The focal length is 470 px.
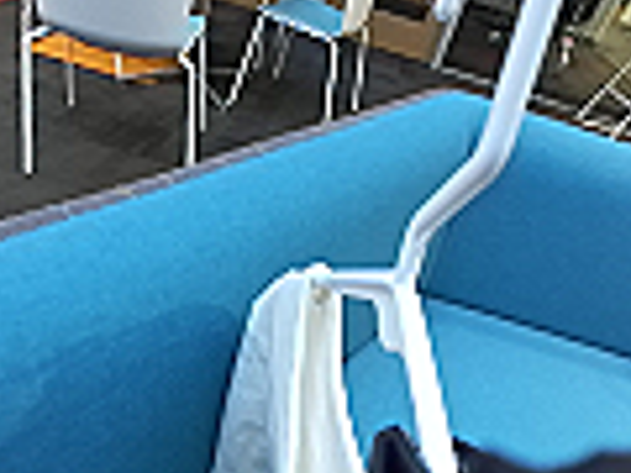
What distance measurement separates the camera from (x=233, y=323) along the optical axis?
0.432 m

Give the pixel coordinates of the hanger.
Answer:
[454, 207]

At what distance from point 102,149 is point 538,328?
1706 millimetres

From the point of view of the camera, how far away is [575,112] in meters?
3.471

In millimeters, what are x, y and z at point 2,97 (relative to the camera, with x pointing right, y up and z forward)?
(-1320, 588, 2023)

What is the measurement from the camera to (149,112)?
2197 millimetres

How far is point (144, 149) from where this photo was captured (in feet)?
6.416

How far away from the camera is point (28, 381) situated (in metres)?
0.292

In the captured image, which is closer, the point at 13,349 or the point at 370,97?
the point at 13,349

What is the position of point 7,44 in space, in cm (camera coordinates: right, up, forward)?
(-154.0, 96.2, 240.6)

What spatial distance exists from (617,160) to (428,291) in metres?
0.370

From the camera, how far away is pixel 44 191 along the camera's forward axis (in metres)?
1.631

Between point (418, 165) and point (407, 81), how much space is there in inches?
114.75

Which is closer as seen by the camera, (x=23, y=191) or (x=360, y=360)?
(x=360, y=360)

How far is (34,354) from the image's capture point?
0.293 m

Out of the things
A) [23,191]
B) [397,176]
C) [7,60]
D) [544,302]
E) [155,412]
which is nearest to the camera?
[155,412]

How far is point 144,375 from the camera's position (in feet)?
1.203

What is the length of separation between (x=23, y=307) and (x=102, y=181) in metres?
1.574
